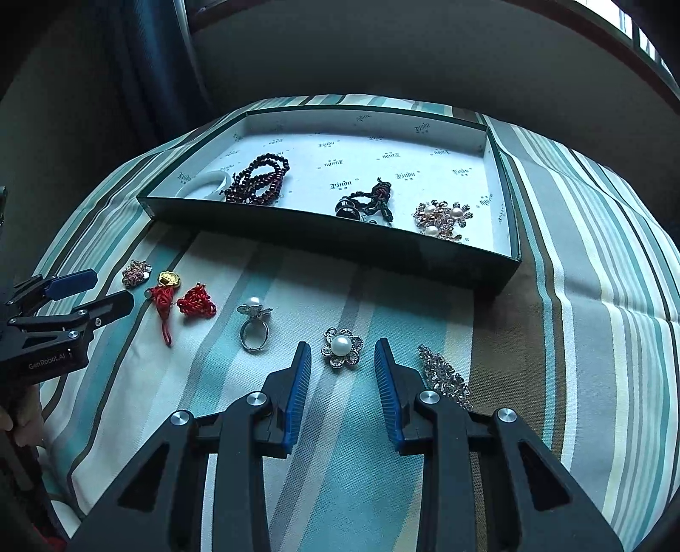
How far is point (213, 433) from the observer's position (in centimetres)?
6.3

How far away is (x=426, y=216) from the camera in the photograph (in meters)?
0.170

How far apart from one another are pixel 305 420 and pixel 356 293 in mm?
76

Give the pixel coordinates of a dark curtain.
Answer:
(148,84)

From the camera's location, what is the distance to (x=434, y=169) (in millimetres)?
221

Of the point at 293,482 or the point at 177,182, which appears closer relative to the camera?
the point at 293,482

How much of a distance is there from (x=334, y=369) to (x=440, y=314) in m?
0.065

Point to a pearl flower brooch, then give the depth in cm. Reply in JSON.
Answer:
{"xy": [342, 349], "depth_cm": 12.5}

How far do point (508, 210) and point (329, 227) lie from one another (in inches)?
4.69

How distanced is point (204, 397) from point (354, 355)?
3.40 inches

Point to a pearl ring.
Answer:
(253,325)

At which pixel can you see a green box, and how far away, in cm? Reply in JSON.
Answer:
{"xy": [322, 238], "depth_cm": 15.6}

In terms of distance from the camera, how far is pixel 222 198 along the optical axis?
0.716 feet

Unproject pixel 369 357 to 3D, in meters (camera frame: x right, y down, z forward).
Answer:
(0.013, 0.037, 0.128)

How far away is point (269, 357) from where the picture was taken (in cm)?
13.2

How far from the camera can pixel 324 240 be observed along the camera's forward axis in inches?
6.16

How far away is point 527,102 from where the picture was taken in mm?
448

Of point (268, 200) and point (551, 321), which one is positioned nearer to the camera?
point (551, 321)

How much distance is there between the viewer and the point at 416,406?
73 millimetres

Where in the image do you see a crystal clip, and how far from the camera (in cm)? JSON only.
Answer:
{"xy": [444, 375], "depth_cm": 11.1}

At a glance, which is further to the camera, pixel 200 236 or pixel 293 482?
pixel 200 236

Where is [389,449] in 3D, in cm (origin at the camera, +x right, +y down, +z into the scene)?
(2.1, 7.5, 10.0)
